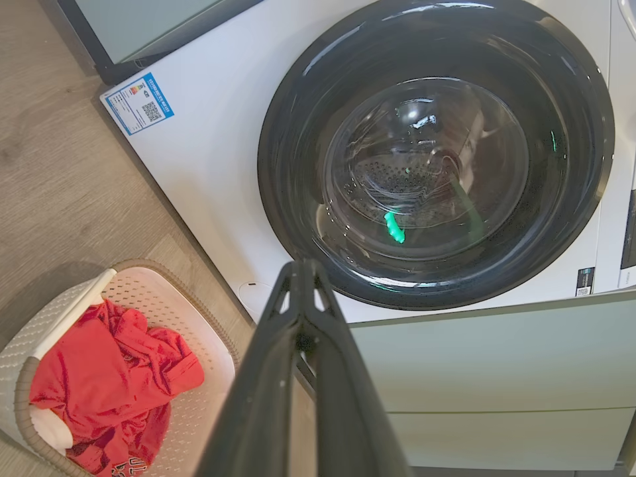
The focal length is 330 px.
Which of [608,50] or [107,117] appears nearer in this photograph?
[608,50]

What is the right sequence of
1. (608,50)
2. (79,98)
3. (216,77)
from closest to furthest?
1. (608,50)
2. (216,77)
3. (79,98)

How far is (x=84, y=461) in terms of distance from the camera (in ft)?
1.185

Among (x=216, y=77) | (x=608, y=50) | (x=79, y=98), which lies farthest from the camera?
(x=79, y=98)

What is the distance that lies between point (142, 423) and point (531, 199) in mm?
647

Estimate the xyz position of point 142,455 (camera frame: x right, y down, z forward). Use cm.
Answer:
(-25.0, 31.0, 45.4)

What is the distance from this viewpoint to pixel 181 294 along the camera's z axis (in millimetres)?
459

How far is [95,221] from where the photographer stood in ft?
1.660

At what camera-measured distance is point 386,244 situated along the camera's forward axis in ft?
1.876

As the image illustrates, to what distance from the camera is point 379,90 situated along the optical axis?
426 mm

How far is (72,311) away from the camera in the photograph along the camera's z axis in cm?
31.5

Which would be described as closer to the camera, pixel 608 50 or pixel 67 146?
pixel 608 50

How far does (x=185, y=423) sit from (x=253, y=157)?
1.409 ft

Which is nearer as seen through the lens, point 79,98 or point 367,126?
point 367,126

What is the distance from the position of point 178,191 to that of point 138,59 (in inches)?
8.90

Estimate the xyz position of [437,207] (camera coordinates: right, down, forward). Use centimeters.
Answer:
(19.4, -5.1, 53.0)

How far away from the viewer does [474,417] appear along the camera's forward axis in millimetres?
915

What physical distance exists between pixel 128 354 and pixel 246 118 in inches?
15.11

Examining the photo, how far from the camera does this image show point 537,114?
15.47 inches

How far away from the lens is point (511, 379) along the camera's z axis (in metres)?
0.775

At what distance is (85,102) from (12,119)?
0.127 metres

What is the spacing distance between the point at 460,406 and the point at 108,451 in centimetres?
83.7

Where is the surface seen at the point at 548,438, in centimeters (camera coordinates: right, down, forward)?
(64.3, 55.9, 90.4)
